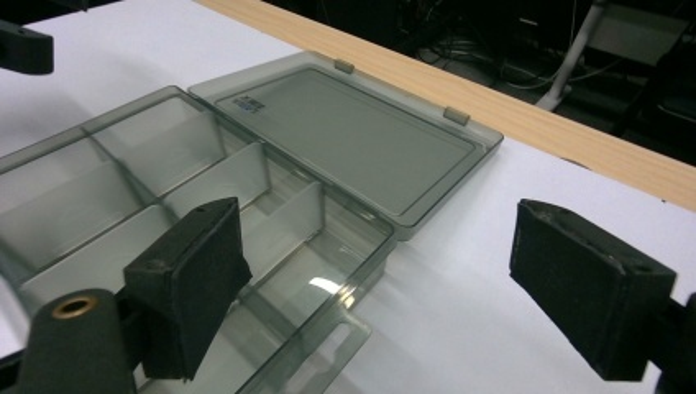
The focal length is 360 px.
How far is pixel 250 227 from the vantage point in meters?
0.219

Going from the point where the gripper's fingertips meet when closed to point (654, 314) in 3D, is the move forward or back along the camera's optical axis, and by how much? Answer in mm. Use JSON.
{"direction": "back", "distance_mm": 50}

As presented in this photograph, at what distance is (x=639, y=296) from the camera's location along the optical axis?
0.200 feet

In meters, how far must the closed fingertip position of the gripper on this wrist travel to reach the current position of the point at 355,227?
0.084

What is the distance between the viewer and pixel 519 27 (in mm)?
1716

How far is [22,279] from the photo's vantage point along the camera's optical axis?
16.1 cm

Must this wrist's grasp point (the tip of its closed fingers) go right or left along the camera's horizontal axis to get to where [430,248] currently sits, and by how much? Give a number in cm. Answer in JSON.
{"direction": "right", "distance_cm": 4.0}

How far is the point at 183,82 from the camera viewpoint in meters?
0.332

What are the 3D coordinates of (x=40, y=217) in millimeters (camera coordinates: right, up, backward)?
(-157, -11, -182)

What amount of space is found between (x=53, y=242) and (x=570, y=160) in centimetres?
37.1

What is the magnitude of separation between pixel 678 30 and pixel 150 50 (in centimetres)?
146.5

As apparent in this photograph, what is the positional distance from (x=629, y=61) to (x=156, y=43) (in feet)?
5.477

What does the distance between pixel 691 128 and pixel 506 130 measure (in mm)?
714

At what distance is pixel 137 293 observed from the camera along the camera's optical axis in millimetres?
62

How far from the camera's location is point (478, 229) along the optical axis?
22.0cm

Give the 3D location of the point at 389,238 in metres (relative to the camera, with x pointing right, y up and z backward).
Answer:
(0.020, -0.020, -0.166)

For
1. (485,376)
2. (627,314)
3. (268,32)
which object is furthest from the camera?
(268,32)

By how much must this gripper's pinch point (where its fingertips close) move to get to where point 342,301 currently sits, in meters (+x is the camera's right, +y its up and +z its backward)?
(-0.011, -0.037, -0.036)

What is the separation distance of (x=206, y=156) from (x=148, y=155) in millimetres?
40

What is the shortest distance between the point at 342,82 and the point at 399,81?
0.268ft

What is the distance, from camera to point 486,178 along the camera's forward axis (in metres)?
0.250

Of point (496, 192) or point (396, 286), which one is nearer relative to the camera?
point (396, 286)

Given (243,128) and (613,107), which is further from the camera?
(613,107)

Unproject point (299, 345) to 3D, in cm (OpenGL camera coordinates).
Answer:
(-1.8, -5.6, -13.4)

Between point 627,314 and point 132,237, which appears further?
point 132,237

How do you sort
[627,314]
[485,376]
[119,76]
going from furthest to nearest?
[119,76], [485,376], [627,314]

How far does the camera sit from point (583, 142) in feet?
1.042
